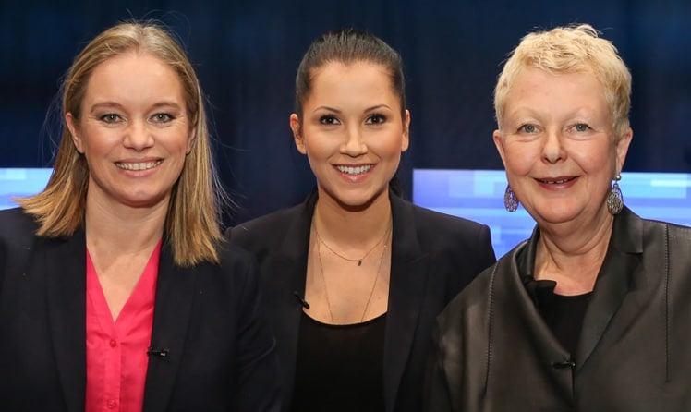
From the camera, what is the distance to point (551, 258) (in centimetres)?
258

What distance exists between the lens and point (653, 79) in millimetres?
5004

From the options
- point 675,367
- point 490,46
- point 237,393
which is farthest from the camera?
point 490,46

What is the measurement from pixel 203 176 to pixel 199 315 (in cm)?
45

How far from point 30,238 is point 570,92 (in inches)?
60.6

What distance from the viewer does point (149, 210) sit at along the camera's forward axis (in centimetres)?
269

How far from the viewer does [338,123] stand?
298cm

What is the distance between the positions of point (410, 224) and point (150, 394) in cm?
113

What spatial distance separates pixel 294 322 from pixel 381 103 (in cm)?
78

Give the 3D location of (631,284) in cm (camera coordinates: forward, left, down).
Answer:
(236, -75, 20)

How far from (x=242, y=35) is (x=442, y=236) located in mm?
2411

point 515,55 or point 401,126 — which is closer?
point 515,55

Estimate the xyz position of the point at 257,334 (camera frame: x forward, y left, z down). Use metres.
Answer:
(2.71, 0.27, 0.39)

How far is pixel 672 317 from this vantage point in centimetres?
226

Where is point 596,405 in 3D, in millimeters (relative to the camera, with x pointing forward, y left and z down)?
(2266, -631, 501)

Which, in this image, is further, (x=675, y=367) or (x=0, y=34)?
(x=0, y=34)

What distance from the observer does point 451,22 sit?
5.03 meters

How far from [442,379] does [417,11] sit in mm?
2940

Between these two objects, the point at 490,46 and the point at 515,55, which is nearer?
the point at 515,55

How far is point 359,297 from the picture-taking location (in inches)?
121

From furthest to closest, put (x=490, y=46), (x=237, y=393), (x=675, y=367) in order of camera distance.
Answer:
(x=490, y=46)
(x=237, y=393)
(x=675, y=367)

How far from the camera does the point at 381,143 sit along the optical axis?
2965mm

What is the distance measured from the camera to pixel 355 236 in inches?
125
